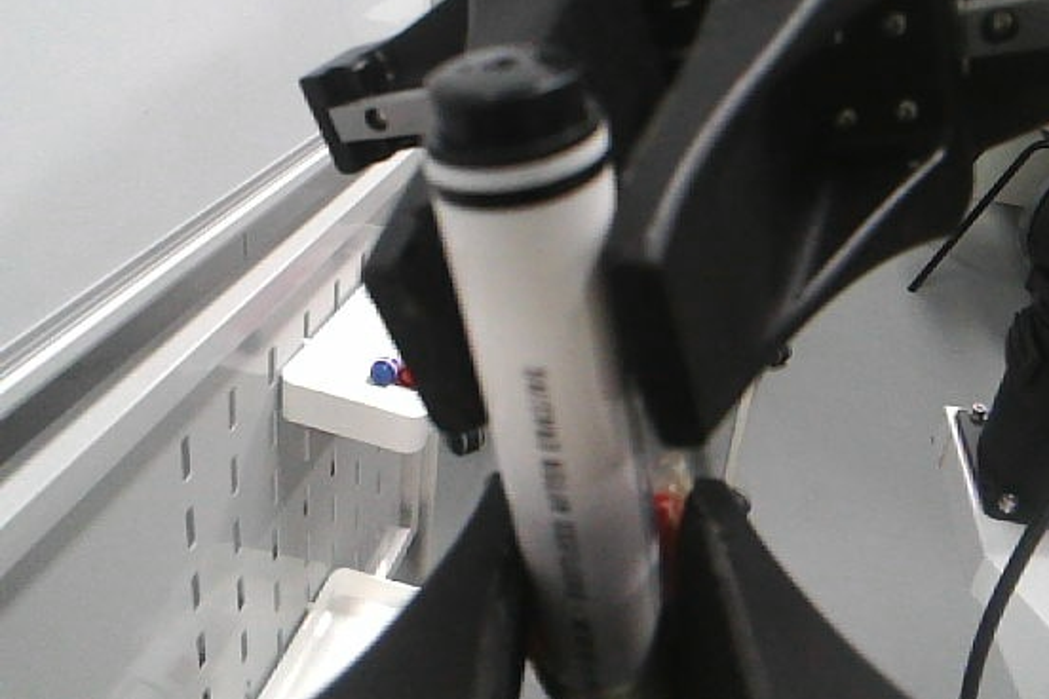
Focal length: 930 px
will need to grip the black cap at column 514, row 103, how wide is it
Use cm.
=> 1.3
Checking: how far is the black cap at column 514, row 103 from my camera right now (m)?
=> 0.074
